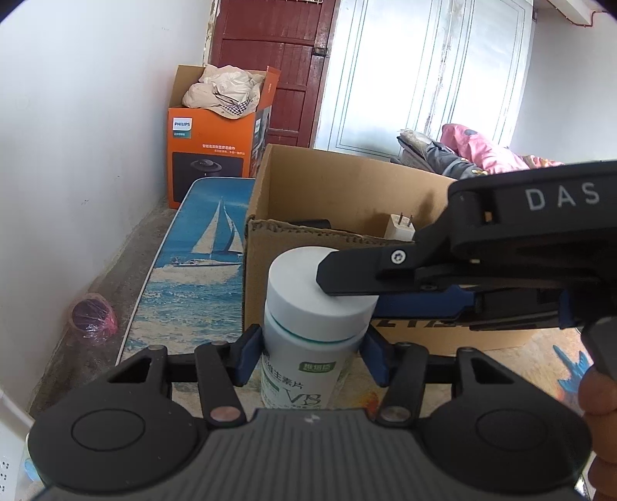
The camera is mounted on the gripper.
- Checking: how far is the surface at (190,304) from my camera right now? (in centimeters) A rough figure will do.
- 24cm.
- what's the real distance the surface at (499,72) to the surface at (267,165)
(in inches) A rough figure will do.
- 98in.
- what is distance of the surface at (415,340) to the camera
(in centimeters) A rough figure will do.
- 22cm.
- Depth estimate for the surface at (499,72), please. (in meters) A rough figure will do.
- 1.56m.
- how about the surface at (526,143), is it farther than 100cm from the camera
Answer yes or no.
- Yes.
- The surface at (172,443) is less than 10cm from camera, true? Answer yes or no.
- Yes.
